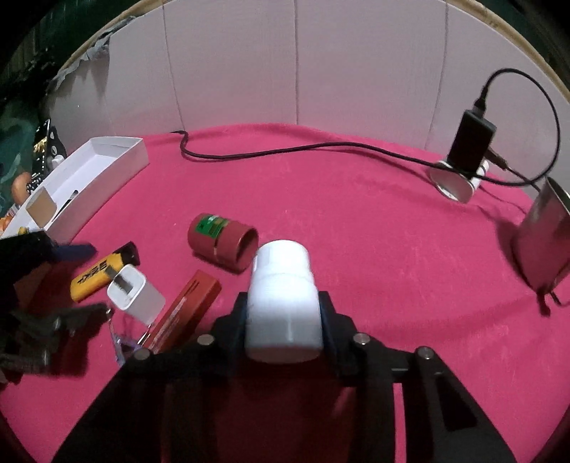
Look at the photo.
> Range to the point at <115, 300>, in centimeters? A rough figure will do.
10 centimeters
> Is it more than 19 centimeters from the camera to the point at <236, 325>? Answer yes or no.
no
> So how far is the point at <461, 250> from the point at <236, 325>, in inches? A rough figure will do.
7 inches
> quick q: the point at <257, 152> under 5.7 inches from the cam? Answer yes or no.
no
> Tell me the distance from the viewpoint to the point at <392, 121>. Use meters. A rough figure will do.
0.24 meters
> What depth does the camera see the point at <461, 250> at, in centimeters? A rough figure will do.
14 centimeters
